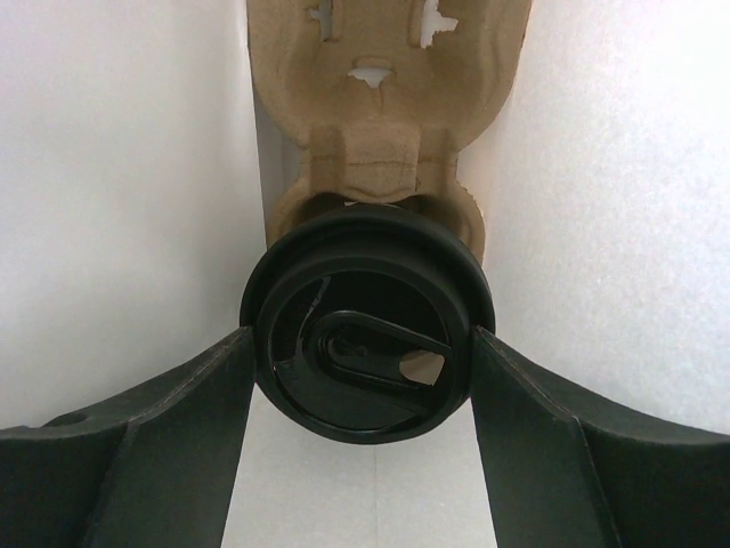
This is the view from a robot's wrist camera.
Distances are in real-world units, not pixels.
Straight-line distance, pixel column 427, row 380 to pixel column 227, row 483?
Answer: 2.7 in.
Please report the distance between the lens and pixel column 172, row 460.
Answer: 3.3 in.
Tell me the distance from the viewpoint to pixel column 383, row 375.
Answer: 5.9 in.
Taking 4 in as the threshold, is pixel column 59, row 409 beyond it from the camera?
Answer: Yes.
